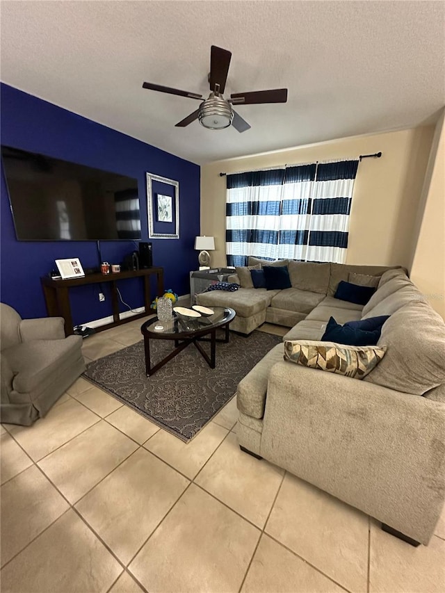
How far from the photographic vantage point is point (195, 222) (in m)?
4.81

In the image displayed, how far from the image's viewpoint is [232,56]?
179 centimetres

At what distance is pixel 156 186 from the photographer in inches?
152

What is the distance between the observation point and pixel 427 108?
246 cm

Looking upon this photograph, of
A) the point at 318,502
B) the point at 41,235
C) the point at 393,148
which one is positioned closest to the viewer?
the point at 318,502

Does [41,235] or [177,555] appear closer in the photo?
[177,555]

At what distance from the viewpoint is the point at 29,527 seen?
3.46ft

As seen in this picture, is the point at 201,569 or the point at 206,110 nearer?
the point at 201,569

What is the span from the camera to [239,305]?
286cm

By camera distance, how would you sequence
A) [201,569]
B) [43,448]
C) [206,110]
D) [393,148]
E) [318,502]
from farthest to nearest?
1. [393,148]
2. [206,110]
3. [43,448]
4. [318,502]
5. [201,569]

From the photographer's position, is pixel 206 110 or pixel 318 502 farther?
pixel 206 110

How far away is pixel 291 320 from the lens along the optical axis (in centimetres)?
313

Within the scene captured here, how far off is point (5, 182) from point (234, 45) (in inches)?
93.8

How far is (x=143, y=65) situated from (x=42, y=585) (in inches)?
123

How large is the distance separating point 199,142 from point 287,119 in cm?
135

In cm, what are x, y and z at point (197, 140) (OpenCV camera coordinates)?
(-36, -227, 342)

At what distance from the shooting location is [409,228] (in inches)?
124

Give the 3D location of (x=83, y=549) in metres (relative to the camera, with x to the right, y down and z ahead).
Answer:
(-0.58, 1.07, 0.99)

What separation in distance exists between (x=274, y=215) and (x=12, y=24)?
3.37 meters

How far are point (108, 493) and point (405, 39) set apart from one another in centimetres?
334

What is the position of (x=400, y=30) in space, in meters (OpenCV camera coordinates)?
(1.17, -1.74, 1.54)

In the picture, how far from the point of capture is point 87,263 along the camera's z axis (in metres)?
3.05

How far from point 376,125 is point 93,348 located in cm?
429
